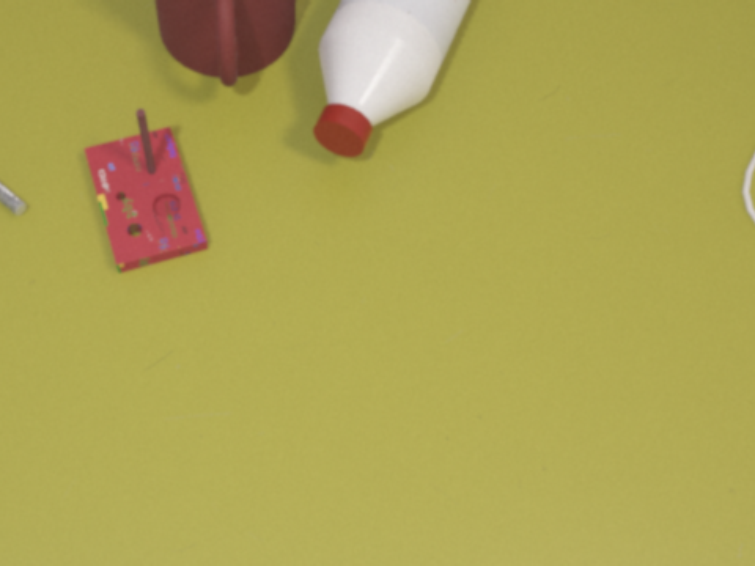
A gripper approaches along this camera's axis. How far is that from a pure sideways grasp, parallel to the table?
64°.
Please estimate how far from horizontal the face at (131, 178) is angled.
0°.
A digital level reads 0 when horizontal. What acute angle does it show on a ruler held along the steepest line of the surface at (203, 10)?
90°.
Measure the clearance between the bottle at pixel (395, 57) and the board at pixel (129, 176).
3 inches.
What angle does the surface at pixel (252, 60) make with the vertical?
0°.
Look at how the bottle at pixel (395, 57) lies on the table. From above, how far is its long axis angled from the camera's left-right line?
69°.
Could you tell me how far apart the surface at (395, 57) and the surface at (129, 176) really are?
6 inches.
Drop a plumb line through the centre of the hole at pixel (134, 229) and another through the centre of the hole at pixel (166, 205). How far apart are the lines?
1 inch.
